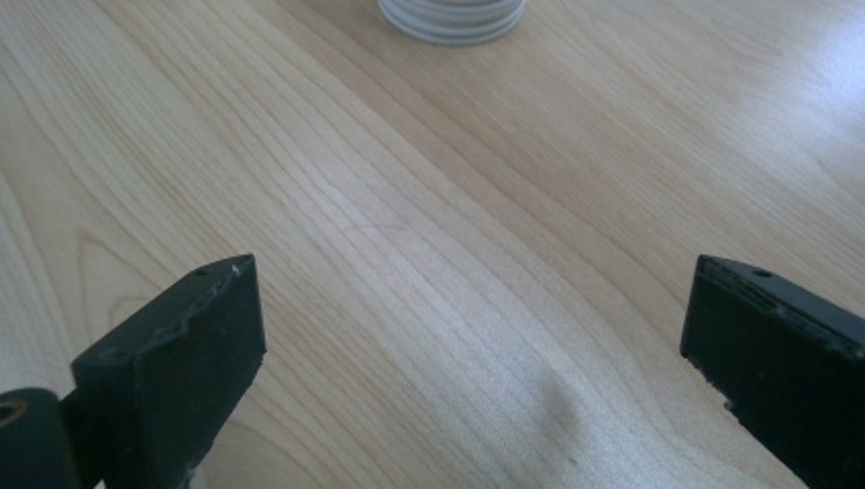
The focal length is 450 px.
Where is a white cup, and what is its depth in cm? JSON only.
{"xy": [451, 23], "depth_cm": 19.3}
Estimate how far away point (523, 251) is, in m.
0.154
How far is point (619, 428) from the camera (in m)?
0.128
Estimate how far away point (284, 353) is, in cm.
13.3
